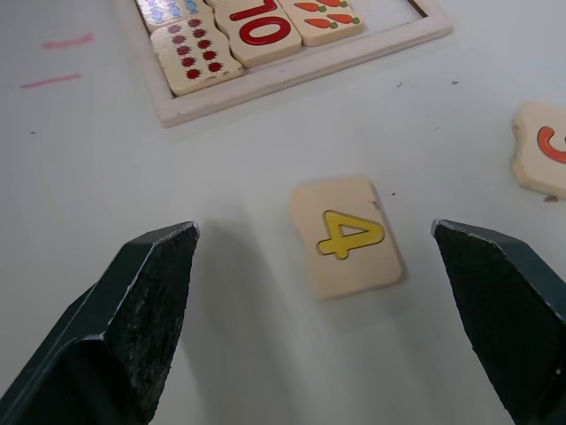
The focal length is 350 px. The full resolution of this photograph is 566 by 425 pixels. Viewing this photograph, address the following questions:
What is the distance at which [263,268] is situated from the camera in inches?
4.11

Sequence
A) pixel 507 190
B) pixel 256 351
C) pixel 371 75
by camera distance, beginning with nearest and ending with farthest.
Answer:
pixel 256 351
pixel 507 190
pixel 371 75

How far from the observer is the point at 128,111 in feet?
0.429

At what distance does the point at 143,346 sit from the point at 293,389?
0.045 m

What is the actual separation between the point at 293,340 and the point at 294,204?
0.042 meters

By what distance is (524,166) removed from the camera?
4.61 inches

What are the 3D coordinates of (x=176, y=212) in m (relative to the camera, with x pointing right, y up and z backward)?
(-0.034, -0.002, -0.112)

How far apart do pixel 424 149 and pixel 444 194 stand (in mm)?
19

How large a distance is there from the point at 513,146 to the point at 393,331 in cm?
8.3

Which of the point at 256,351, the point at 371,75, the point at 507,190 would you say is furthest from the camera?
the point at 371,75

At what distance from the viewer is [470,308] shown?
0.083m

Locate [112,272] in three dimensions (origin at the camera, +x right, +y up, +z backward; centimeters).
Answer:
(-3.2, -1.2, -6.6)

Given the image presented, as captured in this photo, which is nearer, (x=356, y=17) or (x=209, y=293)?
(x=209, y=293)

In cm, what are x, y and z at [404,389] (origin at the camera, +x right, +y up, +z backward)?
(3.4, -4.8, -9.0)

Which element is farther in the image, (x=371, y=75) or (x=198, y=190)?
(x=371, y=75)

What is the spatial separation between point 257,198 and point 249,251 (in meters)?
0.019

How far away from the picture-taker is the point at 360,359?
94 mm

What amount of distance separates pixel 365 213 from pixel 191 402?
74 millimetres

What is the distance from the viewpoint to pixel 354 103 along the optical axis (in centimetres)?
13.2

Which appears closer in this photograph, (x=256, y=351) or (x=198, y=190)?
(x=256, y=351)

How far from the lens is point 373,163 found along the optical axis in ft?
0.393

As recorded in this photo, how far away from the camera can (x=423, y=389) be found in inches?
3.52

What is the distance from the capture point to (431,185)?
0.116 meters
